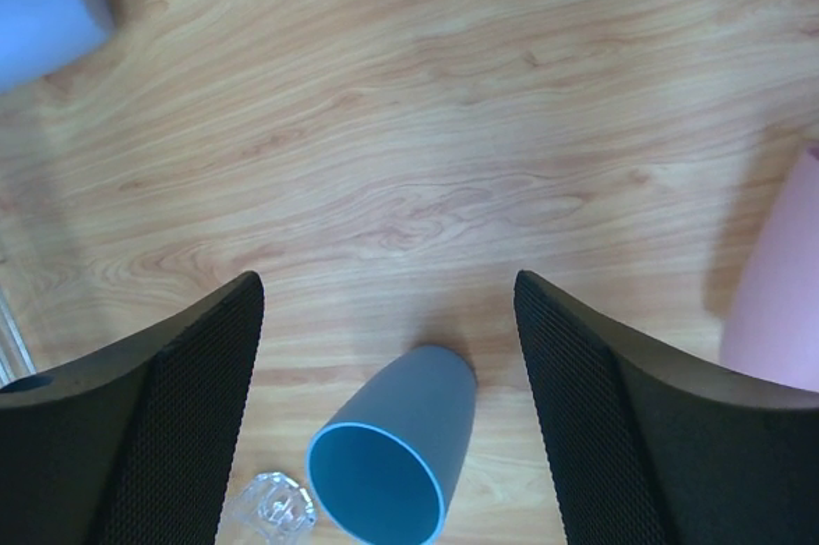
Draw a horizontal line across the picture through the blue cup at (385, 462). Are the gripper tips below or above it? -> above
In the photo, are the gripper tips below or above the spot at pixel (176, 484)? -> above
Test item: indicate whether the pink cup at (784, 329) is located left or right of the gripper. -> right
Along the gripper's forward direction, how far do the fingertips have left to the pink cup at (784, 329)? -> about 2.4 centimetres
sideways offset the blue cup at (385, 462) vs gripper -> left: 0.3 centimetres
